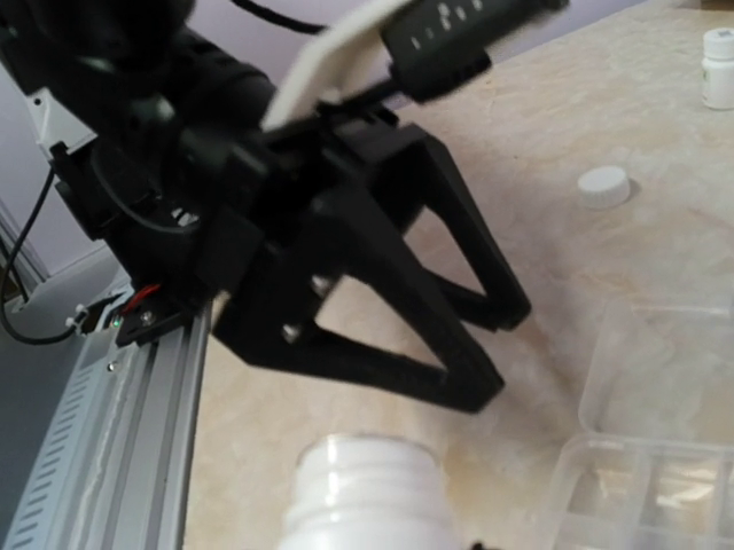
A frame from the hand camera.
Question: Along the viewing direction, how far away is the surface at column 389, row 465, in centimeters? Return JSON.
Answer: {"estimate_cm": 8.8}

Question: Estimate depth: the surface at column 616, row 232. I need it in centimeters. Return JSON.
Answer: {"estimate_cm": 29.9}

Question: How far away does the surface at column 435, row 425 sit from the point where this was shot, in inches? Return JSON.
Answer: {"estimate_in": 9.7}

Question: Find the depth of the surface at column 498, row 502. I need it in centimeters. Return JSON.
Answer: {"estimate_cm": 20.1}

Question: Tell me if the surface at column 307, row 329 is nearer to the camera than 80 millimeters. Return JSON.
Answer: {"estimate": false}

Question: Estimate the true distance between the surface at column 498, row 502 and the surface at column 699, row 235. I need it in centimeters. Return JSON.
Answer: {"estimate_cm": 17.0}

